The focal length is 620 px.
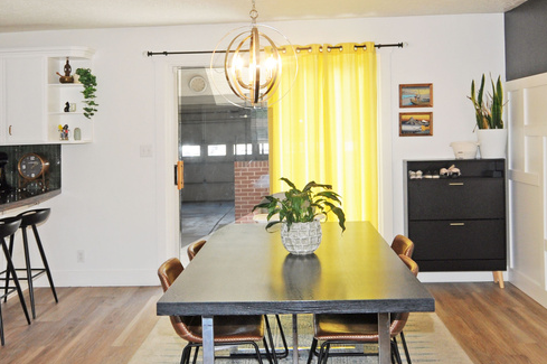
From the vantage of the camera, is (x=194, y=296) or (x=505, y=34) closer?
(x=194, y=296)

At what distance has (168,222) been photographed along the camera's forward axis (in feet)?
19.2

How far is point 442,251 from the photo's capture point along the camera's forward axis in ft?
17.8

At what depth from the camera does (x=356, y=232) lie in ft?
13.4

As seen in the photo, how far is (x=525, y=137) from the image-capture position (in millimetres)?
5105

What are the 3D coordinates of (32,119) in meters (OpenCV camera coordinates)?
(-2.15, -0.57, 5.52)

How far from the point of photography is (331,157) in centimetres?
560

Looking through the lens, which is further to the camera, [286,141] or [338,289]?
[286,141]

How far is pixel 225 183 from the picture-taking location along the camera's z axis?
982cm

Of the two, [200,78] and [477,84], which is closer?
[477,84]

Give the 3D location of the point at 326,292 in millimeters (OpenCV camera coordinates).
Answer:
(212, 441, 2535)

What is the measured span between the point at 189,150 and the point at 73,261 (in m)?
3.70

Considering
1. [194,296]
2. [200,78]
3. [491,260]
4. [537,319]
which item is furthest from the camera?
[200,78]

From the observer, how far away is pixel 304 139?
565 centimetres

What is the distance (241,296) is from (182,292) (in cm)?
25

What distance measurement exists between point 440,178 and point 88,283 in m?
3.36

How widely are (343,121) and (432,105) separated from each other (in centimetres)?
82

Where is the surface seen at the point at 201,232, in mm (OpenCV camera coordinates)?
(-948, 653, 8289)

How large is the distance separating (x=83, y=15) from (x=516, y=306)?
4.19 meters

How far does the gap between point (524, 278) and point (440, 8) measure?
2.37m

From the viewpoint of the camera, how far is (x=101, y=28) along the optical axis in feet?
18.9

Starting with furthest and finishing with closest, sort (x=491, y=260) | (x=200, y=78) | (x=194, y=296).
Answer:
(x=200, y=78), (x=491, y=260), (x=194, y=296)

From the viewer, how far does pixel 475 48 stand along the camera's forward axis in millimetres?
5542
